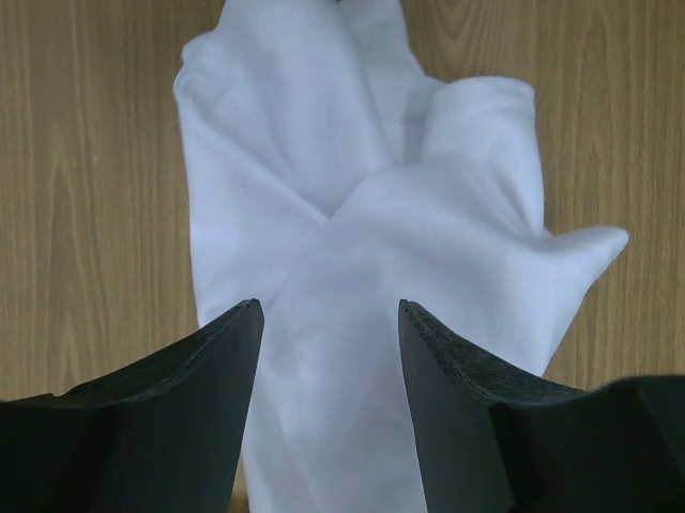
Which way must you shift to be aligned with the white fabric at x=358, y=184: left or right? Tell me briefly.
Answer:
The white fabric lies to the gripper's right.
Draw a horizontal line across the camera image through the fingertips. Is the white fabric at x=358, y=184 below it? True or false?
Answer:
False.
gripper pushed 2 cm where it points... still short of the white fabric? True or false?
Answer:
true
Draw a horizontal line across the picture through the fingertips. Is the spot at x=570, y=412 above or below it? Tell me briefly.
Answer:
The spot at x=570, y=412 appears below the fingertips in the picture.
